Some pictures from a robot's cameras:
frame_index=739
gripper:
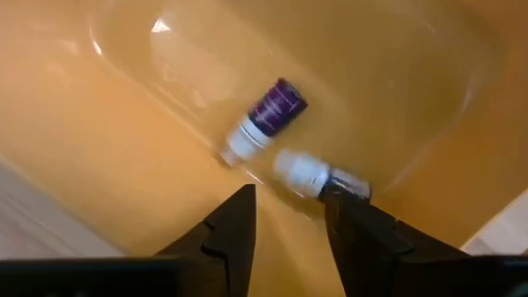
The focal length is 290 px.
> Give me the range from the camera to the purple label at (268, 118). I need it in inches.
Around 5.3 inches
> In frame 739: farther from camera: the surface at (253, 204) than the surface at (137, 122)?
No
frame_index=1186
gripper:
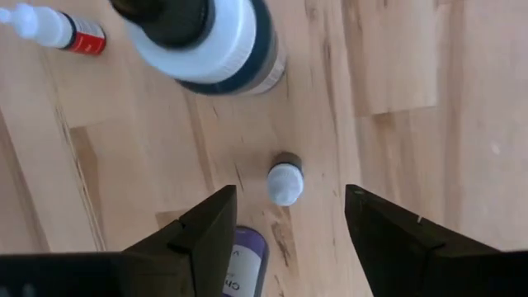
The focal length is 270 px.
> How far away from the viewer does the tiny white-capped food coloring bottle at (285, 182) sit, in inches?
Around 4.8 inches
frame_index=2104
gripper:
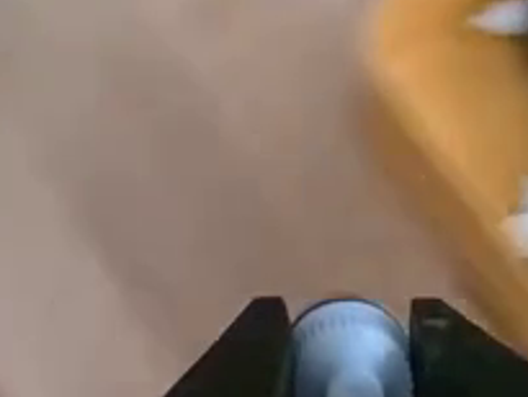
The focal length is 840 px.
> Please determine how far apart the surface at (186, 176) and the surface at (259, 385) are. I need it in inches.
Around 11.0 inches
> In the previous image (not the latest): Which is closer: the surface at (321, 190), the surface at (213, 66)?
The surface at (213, 66)
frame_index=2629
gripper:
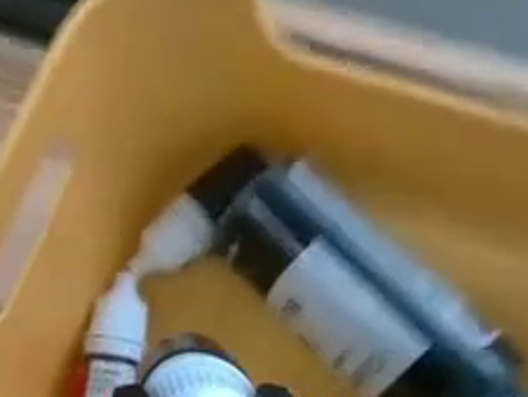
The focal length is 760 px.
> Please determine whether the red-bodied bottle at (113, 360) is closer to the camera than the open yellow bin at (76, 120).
No
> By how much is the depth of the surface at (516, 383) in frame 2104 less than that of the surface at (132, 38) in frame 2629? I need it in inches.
3.6 inches
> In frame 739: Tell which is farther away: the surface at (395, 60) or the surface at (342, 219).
The surface at (395, 60)
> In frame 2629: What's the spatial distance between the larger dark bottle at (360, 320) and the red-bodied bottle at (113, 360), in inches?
Around 2.5 inches
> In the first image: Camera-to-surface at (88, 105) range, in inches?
Around 4.6 inches
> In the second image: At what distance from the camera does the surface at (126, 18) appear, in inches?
Around 1.8 inches
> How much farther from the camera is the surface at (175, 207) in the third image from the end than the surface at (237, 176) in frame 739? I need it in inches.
0.9 inches
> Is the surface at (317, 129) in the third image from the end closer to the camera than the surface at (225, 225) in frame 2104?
Yes
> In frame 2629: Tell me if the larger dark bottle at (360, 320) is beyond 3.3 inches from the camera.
Yes
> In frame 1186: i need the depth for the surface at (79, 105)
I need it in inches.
Around 6.6 inches
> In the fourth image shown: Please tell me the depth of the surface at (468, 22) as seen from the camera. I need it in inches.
Around 43.2 inches
